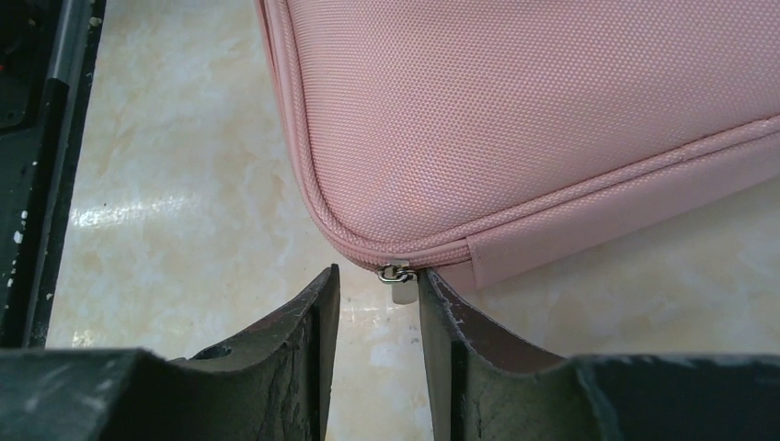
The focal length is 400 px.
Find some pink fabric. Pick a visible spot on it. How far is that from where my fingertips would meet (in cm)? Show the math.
Where the fingertips would meet: at (379, 278), depth ≈ 14.9 cm
Pink fabric: at (475, 110), depth ≈ 13.4 cm
Ahead = object depth - fingertip depth = 13.4 - 14.9 = -1.5 cm
Right of the fingertips ≈ 3.3 cm
Down from the fingertips ≈ -5.9 cm
Total distance = √(ahead² + right² + down²) = √((-1.5)² + 3.3² + (-5.9)²) = 6.9 cm
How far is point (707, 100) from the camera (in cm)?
12.4
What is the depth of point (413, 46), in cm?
14.5
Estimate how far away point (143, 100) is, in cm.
31.8
